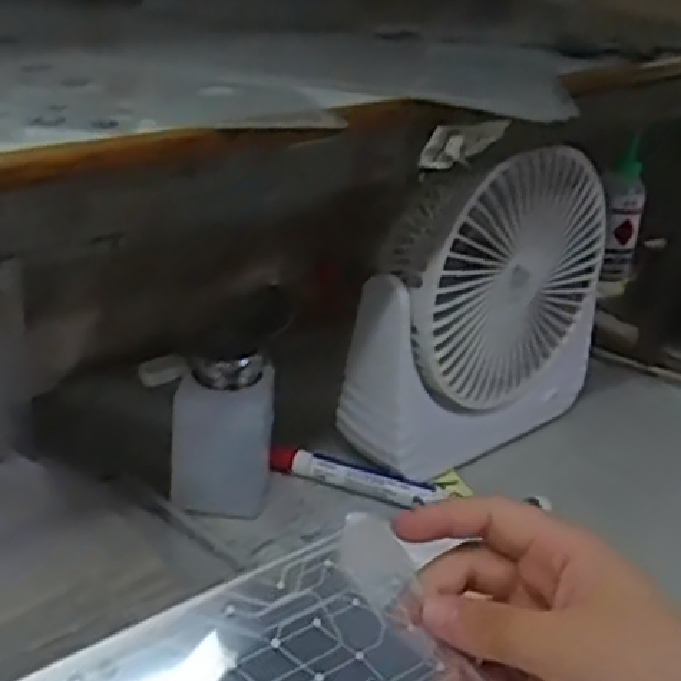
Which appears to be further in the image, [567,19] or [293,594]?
[567,19]

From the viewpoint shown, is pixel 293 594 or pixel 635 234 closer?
pixel 293 594

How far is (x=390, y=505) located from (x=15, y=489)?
0.220 metres

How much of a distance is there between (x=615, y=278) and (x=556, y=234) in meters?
0.432

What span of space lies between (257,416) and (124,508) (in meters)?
0.091

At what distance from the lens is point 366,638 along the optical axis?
356 millimetres

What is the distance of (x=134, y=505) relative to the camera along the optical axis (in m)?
0.513

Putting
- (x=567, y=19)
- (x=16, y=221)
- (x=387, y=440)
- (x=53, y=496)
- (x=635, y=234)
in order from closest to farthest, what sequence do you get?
1. (x=16, y=221)
2. (x=53, y=496)
3. (x=387, y=440)
4. (x=567, y=19)
5. (x=635, y=234)

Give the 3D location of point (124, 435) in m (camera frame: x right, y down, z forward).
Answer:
(-0.146, 0.064, 0.620)

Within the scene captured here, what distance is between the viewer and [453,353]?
55.3cm

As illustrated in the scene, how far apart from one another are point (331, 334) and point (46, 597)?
344 millimetres

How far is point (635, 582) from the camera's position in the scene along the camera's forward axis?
13.83 inches

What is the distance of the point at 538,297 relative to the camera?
60.5cm

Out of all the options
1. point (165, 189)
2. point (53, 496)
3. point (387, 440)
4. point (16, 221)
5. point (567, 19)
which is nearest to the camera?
point (16, 221)

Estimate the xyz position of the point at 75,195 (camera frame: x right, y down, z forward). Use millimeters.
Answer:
(-86, -47, 302)

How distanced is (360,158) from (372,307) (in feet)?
0.538

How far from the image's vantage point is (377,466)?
0.568 metres

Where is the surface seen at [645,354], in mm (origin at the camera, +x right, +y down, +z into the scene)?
(274, 13, 829)

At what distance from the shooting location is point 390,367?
21.71 inches

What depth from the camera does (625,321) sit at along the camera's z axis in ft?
2.778

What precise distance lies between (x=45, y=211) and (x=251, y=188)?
96mm

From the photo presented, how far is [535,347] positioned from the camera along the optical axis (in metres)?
0.623

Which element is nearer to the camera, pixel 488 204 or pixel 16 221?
pixel 16 221
